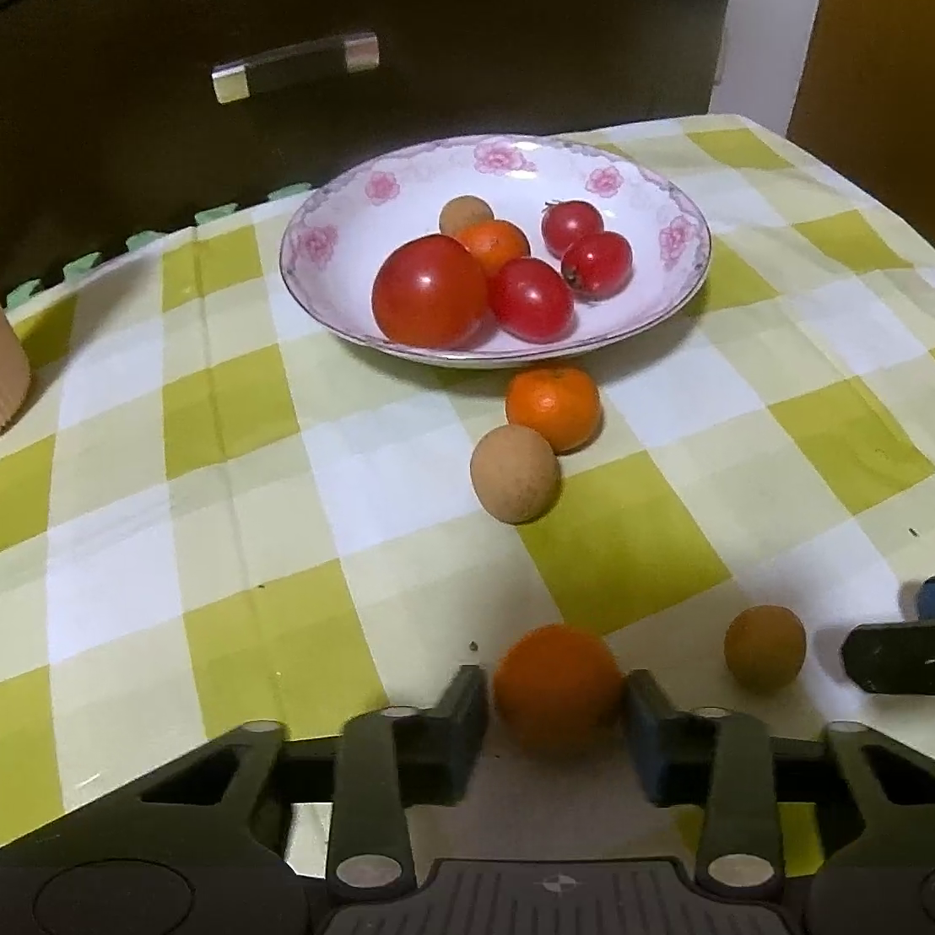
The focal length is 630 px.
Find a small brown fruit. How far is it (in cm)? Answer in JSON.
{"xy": [764, 648], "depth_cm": 16.2}
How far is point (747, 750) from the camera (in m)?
0.088
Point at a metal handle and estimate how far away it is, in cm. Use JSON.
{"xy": [295, 61], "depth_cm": 23.0}
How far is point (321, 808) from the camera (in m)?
0.139
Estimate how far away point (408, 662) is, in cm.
16.9
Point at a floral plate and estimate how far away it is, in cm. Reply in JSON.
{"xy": [670, 229], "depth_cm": 25.2}
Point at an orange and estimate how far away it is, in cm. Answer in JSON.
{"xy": [558, 685], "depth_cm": 13.7}
